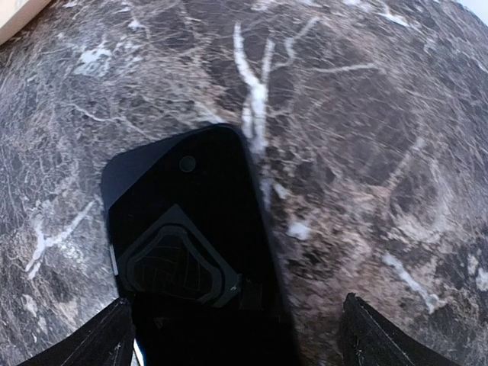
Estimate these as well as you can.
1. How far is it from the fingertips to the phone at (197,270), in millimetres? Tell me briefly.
Distance from the fingertips to the phone at (197,270): 25 millimeters.
